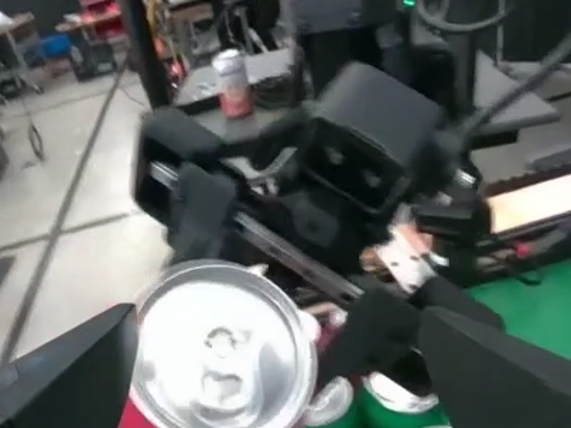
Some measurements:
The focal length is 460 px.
> Tell me how much farther the gripper must advance to line up with the Sprite can at pixel x=402, y=411. In m, please.
0.163 metres
> Point the gripper at the Sprite can at pixel x=402, y=411: going by the camera picture, up or down?
Down
> What lateral offset do the fingertips have to make up to be aligned with the Sprite can at pixel x=402, y=411, in m?
0.103 metres right
